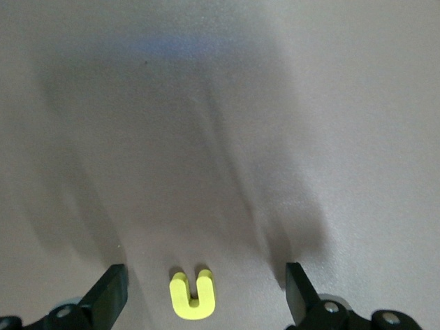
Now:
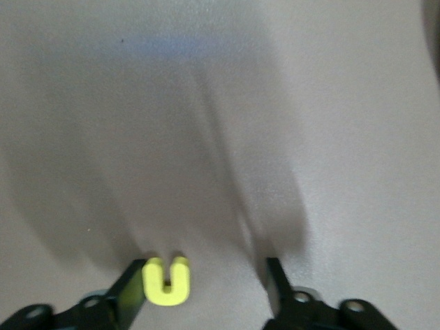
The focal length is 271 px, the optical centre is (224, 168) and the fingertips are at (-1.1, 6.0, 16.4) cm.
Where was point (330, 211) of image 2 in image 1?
[357, 220]
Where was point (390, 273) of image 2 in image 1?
[426, 284]
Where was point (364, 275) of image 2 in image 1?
[398, 286]
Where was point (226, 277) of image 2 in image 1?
[249, 287]
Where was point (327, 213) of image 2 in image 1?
[355, 223]
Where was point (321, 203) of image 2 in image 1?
[348, 212]
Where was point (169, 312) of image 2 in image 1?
[198, 326]
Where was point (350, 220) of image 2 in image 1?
[379, 229]
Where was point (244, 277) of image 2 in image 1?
[267, 286]
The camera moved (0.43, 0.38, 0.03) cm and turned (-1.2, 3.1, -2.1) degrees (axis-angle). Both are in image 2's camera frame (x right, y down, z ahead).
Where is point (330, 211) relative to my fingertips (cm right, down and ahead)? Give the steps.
Match in image 1: (357, 220)
Lens distortion: small
With the camera's turn undone = (357, 220) rotated by (1.2, -3.1, 2.1) degrees = (337, 217)
Disparity in x = 337 - 330 = 7 px, too small to triangulate
Estimated depth ~ 14.5 cm
Right of the camera = (x - centre x) * depth / focal length = (330 - 224) * 14.5 / 271 = 5.7 cm
Down from the camera = (y - centre y) * depth / focal length = (211 - 168) * 14.5 / 271 = 2.3 cm
Offset = (right, down, depth) - fingertips = (5.7, 2.3, 14.5) - (-1.1, 6.0, 16.4) = (6.8, -3.7, -1.9) cm
Between the fingers? no
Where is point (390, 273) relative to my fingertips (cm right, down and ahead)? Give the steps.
Match in image 1: (426, 284)
Lens distortion: small
With the camera's turn undone = (426, 284) rotated by (1.2, -3.1, 2.1) degrees = (398, 280)
Disparity in x = 398 - 390 = 8 px, too small to triangulate
Estimated depth ~ 15.0 cm
Right of the camera = (x - centre x) * depth / focal length = (390 - 224) * 15.0 / 271 = 9.2 cm
Down from the camera = (y - centre y) * depth / focal length = (273 - 168) * 15.0 / 271 = 5.8 cm
Offset = (right, down, depth) - fingertips = (9.2, 5.8, 15.0) - (-1.1, 6.0, 16.4) = (10.3, -0.2, -1.4) cm
Between the fingers? no
